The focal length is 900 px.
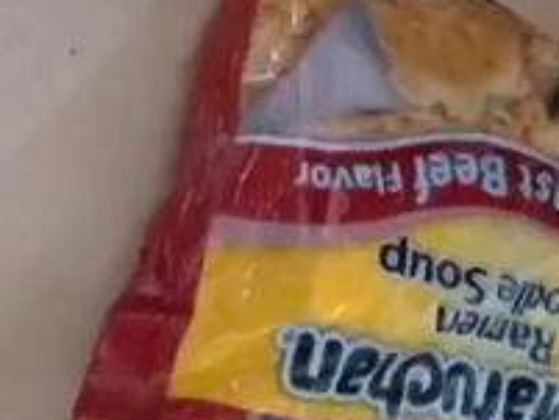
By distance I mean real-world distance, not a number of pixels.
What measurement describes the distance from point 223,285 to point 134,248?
2.6cm

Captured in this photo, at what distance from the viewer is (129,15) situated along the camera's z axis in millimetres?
197

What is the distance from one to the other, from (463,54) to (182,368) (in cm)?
9.1

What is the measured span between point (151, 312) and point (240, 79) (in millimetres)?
49

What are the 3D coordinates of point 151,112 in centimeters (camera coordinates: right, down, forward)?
(-2.6, -2.0, 19.7)

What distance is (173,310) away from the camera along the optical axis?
6.92 inches

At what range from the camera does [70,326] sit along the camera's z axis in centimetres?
18.5

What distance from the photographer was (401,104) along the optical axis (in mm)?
190

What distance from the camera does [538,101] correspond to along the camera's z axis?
205mm

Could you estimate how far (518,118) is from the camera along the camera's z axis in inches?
7.89

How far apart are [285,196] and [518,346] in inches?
2.45

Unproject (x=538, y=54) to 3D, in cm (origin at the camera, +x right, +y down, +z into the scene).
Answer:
(6.1, -3.6, 21.1)

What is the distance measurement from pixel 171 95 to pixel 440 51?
59 mm

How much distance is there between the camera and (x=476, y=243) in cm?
19.0

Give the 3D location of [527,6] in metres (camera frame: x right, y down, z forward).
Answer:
(0.067, -0.054, 0.244)

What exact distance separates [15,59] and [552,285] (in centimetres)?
12.2

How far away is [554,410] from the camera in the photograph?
19.8 centimetres

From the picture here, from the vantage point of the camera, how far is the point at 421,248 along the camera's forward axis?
0.607 feet
